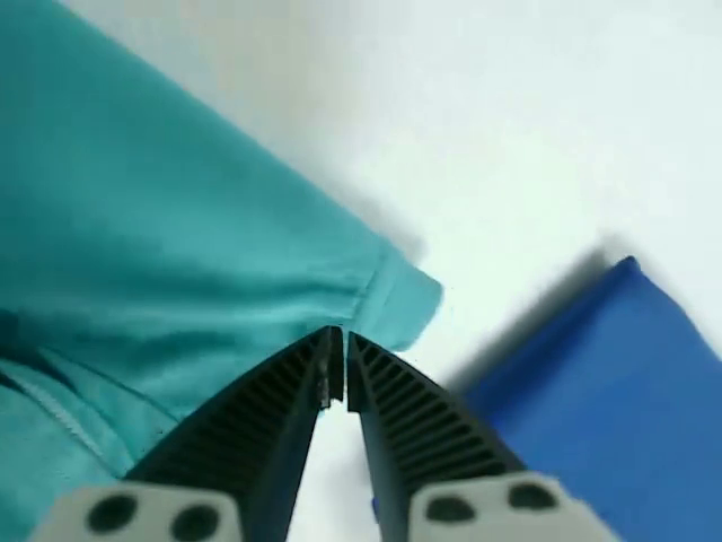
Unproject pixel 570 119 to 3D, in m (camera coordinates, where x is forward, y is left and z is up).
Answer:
(0.164, -0.064, 0.049)

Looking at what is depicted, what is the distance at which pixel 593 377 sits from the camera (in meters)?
0.176

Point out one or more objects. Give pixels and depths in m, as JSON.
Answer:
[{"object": "blue shirt", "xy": [587, 408], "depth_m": 0.179}]

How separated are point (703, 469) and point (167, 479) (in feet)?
0.653

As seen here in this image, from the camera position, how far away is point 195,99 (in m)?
0.154

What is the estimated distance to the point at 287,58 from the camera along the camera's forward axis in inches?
6.02

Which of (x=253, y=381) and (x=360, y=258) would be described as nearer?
(x=253, y=381)

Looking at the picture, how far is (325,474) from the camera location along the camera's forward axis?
0.658ft

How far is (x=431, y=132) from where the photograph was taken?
0.162 meters

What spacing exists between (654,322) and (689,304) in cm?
2.4

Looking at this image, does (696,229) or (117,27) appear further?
(696,229)

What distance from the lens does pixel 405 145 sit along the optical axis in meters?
0.163

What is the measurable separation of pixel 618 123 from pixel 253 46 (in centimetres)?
11.8

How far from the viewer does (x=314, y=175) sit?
0.538 feet

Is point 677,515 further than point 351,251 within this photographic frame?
Yes

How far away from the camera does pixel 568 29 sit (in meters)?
0.156

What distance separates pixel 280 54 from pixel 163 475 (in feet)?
0.395

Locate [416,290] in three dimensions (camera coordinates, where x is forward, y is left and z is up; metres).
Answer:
(0.173, -0.015, -0.007)
